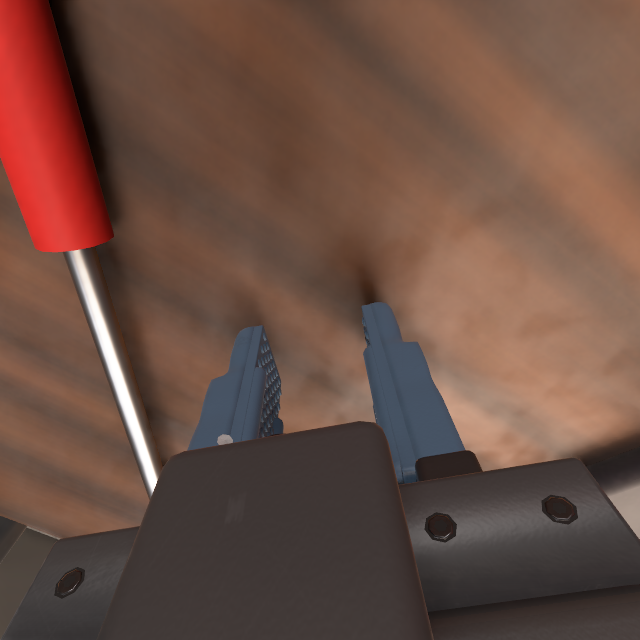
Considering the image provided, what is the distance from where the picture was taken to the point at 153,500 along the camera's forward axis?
0.051 metres

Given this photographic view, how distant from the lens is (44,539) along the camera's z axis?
153.6cm

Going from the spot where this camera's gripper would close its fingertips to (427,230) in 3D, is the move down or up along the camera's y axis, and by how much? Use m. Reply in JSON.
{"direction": "up", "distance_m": 0.041}

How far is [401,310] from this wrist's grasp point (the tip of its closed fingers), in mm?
35

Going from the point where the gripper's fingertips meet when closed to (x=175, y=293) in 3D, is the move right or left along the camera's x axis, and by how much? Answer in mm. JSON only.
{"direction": "left", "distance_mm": 56}

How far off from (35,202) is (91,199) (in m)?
0.015

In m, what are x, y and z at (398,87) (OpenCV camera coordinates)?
(0.024, -0.070, 0.123)

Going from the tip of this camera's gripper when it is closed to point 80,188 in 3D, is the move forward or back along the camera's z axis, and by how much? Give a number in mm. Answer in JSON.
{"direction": "back", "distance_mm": 34}

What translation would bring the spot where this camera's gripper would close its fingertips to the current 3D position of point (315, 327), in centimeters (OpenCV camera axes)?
(-0.2, -0.7, 0.6)

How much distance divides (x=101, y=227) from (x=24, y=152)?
0.028m

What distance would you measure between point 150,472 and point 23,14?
0.553 feet

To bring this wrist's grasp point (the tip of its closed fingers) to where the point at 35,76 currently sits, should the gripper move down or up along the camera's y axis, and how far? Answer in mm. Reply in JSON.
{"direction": "up", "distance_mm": 74}

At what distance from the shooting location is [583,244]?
0.472ft

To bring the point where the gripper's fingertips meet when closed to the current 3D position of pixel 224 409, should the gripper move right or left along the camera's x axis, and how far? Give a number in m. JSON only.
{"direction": "left", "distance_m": 0.026}

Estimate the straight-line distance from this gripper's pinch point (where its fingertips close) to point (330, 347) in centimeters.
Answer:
1.2

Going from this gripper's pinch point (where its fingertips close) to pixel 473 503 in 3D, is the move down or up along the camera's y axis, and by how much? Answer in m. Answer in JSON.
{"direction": "down", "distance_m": 0.019}

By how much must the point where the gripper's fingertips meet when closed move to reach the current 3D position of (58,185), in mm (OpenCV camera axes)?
(-76, -49, -39)

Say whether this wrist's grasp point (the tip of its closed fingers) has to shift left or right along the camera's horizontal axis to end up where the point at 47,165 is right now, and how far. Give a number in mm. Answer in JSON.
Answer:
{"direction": "left", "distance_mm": 78}

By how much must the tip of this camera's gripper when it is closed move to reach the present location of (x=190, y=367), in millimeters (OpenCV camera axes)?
(-56, 11, 18)

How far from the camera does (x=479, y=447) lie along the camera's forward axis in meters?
0.193
